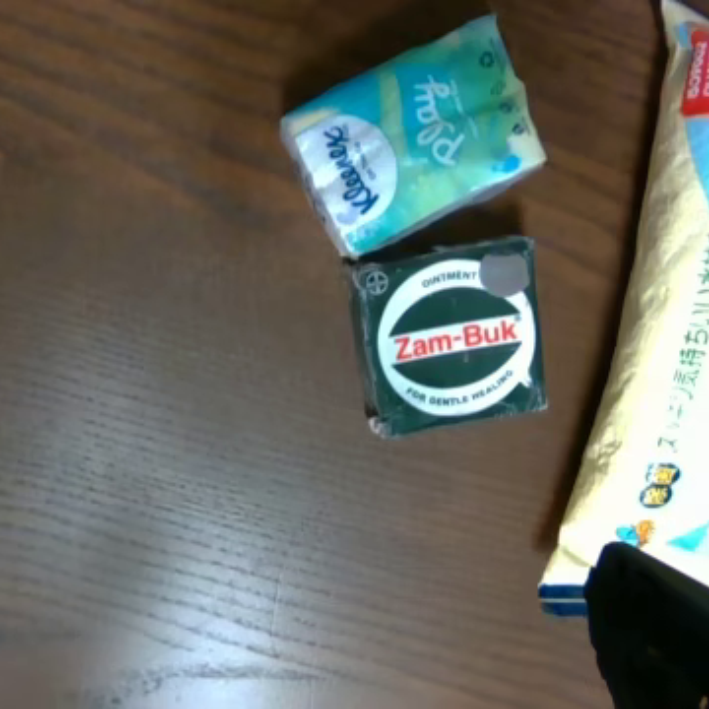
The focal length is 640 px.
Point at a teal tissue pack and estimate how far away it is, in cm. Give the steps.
Position in the image: (412, 140)
Edge pixels: (307, 190), (523, 89)
Apparent span = sqrt((523 - 307)**2 + (190 - 89)**2) = 238 px
Physical span ~ 7.6 cm
Distance = focal length * physical span / apparent span = 640 * 7.6 / 238 = 20.4 cm
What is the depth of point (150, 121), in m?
0.23
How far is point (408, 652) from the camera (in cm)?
27.6
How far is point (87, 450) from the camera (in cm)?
25.3
